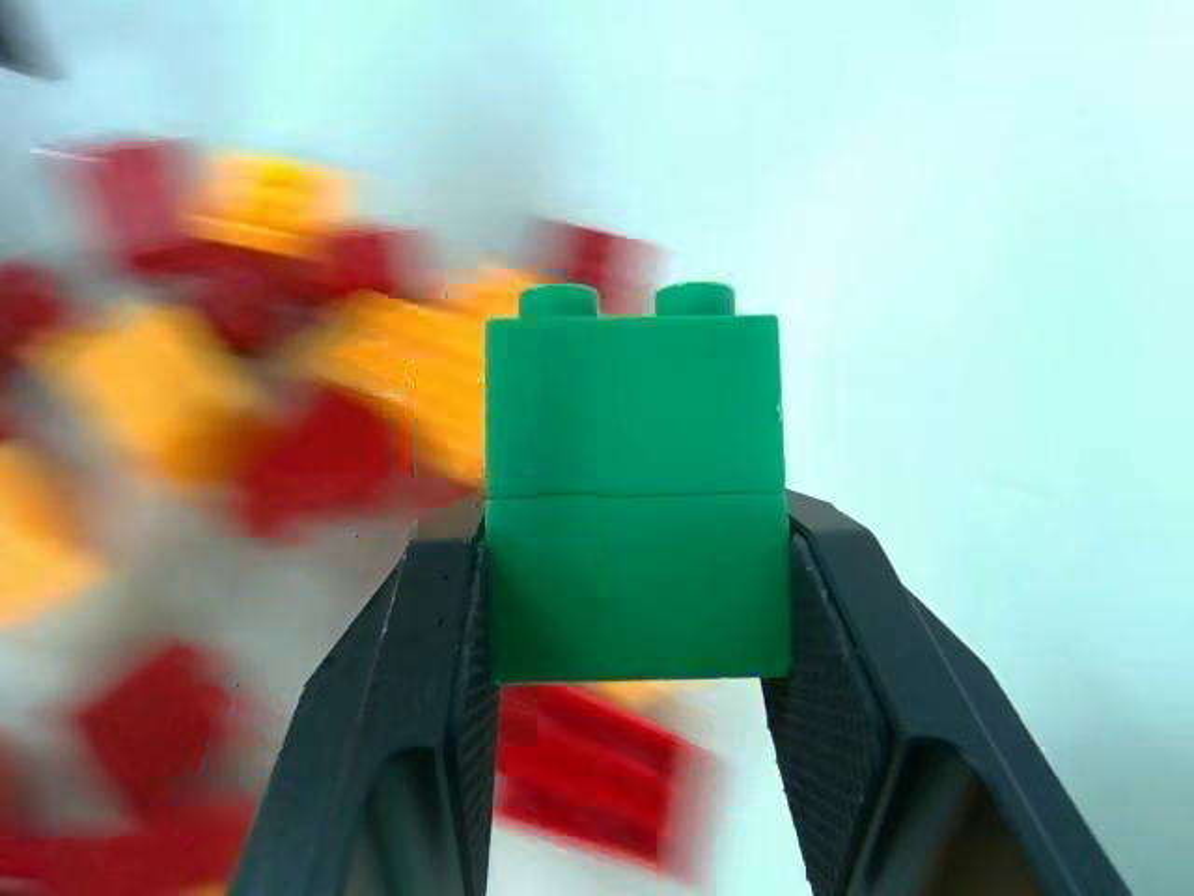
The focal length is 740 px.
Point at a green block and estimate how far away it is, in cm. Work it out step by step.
Location: (610, 588)
Endpoints: (636, 499), (640, 678)
Size in the image = sqrt((640 - 636)**2 + (678 - 499)**2) = 179 px
True size ~ 1.9 cm
Depth = focal length * true size / size in the image = 740 * 1.9 / 179 = 7.9 cm
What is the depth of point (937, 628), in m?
0.07
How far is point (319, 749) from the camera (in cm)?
5.9
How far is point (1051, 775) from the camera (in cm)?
5.7
